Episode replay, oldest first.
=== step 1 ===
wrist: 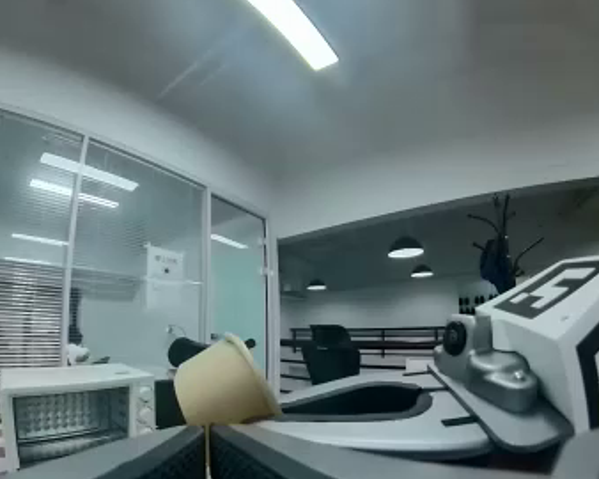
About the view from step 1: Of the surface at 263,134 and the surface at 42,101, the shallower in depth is the surface at 42,101.
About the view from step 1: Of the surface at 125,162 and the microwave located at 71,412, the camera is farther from the surface at 125,162.
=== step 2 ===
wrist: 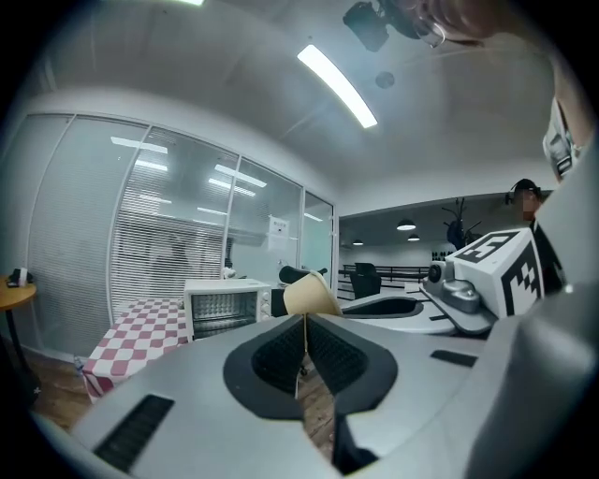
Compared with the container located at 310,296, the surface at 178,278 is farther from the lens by 0.80 m.
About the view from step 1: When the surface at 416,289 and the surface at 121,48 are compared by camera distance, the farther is the surface at 416,289.
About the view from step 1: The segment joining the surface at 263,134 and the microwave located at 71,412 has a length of 2.86 m.
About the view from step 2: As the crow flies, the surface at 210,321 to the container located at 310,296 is 0.79 m.
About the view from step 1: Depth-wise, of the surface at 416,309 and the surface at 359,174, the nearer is the surface at 359,174.
